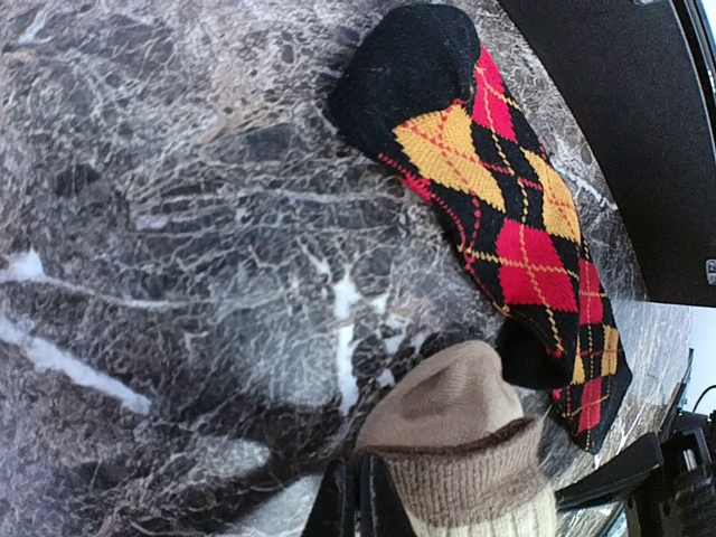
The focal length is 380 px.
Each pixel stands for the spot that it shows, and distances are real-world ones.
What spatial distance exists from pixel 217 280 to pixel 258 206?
2.0cm

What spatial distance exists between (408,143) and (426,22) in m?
0.041

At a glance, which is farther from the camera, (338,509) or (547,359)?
(547,359)

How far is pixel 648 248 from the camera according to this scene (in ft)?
0.740

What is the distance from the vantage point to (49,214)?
6.3 cm

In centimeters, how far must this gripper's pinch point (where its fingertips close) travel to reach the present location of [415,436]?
2.1

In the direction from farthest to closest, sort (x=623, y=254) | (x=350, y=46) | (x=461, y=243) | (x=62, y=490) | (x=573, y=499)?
(x=623, y=254) → (x=573, y=499) → (x=461, y=243) → (x=350, y=46) → (x=62, y=490)

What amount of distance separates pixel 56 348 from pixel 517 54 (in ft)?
0.656

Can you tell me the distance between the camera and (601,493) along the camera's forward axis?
0.140 metres

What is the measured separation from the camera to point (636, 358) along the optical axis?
26.0 centimetres

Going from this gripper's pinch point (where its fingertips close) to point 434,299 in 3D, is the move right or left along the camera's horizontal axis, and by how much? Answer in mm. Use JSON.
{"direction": "right", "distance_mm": 25}

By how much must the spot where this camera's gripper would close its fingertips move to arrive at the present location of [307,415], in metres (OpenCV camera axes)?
(-0.014, -0.015, 0.005)

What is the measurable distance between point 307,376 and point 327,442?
0.072 feet

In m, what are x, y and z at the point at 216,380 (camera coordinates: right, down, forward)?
(-0.031, 0.026, 0.085)

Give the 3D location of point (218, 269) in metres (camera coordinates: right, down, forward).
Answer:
(-0.030, 0.000, 0.084)

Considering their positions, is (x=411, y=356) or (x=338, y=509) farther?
(x=411, y=356)

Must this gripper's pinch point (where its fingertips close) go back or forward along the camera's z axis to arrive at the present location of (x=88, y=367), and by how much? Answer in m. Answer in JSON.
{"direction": "back", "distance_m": 0.024}

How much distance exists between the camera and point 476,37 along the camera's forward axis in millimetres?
118

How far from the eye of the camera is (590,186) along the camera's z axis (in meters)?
0.187

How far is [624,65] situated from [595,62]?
0.048 feet

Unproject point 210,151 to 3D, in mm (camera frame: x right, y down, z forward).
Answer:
(-32, -27, 82)

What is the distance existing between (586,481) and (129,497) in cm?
19.4

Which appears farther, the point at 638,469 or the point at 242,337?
the point at 638,469

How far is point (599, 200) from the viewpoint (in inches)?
7.63

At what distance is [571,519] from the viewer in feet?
0.721

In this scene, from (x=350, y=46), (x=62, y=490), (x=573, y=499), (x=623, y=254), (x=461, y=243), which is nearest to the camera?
(x=62, y=490)

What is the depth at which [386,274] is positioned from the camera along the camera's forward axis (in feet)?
0.359
